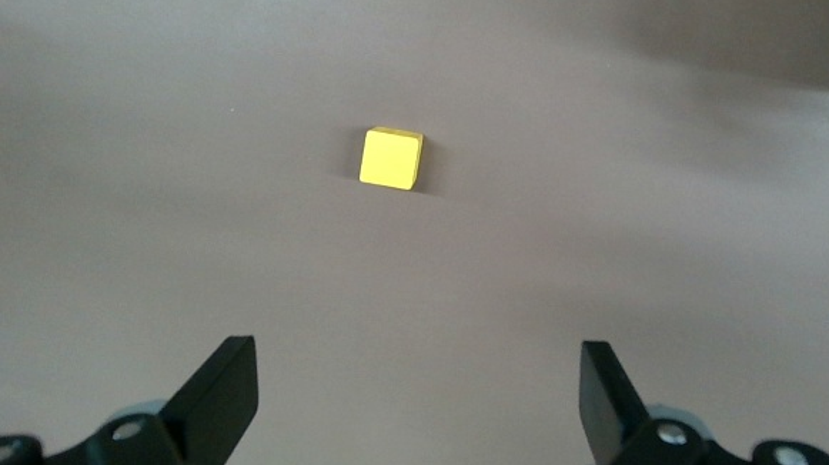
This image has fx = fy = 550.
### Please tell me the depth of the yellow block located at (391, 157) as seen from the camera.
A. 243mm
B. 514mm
B.

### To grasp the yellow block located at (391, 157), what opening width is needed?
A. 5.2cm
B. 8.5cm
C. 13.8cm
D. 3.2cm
A.

